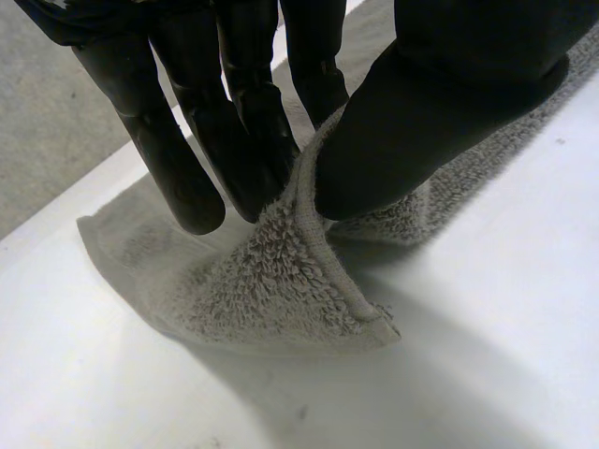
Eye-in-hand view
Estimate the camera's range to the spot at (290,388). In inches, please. 6.0
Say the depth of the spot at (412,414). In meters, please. 0.128
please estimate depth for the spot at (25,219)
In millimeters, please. 575
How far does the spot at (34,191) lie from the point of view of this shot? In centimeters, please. 57.2
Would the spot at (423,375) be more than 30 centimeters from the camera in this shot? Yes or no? no
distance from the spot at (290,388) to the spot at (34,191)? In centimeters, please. 60.2
